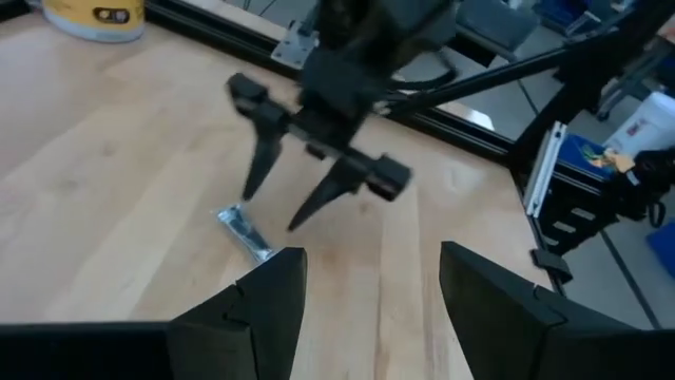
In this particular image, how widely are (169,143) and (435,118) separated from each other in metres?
0.413

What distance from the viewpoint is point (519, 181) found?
1.864ft

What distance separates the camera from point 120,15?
0.422 metres

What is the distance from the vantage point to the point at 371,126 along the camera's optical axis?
1.715 feet

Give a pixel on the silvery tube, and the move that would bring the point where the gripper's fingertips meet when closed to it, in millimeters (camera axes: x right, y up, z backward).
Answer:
(246, 234), offset (-96, -19, -204)

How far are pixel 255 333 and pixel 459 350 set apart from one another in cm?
30.4

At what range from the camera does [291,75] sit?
52.6cm

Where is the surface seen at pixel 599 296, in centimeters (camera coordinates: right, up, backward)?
(134.6, -53.2, -175.4)

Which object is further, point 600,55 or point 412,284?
point 600,55

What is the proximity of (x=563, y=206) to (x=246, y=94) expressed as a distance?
59.8 cm

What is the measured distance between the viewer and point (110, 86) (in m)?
0.384

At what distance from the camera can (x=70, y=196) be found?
281 mm

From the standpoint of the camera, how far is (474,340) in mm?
84

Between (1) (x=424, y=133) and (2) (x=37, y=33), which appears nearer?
(2) (x=37, y=33)

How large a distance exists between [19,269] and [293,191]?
22.8cm

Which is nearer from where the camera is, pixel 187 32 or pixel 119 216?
pixel 119 216

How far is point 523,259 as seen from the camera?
0.437 metres

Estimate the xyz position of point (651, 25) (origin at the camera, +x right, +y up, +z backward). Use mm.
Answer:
(382, 206, -417)
